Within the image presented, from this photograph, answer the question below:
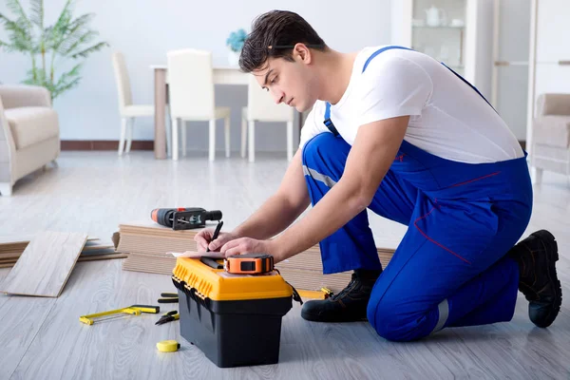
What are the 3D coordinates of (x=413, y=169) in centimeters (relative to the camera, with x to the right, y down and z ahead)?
(30, -5, 178)

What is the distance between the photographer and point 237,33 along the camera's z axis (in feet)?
22.7

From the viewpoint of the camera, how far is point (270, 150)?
25.4ft

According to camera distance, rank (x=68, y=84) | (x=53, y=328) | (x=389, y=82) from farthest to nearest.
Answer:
(x=68, y=84) > (x=53, y=328) > (x=389, y=82)

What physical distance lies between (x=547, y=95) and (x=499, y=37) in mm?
2648

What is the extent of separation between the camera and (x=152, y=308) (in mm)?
2014

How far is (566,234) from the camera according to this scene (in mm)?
3248

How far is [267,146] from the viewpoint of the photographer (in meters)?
7.76

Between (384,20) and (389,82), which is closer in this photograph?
(389,82)

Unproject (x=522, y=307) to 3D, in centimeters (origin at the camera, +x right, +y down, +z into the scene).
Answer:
(67, 33, 214)

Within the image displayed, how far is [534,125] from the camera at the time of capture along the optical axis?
16.5 feet

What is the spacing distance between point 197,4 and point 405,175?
6.11 m

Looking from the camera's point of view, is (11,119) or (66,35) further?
(66,35)

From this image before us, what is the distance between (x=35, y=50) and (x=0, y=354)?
5796 millimetres

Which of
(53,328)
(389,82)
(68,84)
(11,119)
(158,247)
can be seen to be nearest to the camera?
(389,82)

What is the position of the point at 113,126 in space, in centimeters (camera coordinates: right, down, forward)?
(-171, -63, 761)

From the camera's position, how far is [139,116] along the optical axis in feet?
23.0

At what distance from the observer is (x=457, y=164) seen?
69.4 inches

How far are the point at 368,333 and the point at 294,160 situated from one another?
498mm

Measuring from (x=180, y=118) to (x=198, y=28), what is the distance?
1.43 meters

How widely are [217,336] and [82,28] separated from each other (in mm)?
6361

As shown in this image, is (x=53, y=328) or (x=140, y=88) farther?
(x=140, y=88)

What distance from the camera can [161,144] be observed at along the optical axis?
6.66 metres
